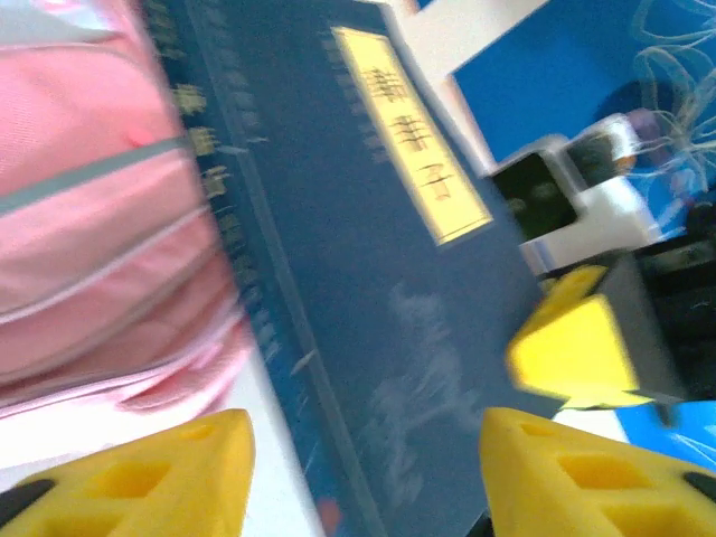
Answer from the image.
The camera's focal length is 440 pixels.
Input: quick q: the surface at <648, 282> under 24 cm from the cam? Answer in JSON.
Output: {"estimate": true}
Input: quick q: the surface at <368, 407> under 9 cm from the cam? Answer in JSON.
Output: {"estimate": false}
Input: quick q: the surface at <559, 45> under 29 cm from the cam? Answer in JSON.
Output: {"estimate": false}
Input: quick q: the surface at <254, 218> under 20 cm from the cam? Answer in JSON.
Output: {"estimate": true}
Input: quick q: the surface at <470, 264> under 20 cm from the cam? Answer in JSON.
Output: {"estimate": true}
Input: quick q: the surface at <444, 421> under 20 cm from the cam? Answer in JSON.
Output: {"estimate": true}
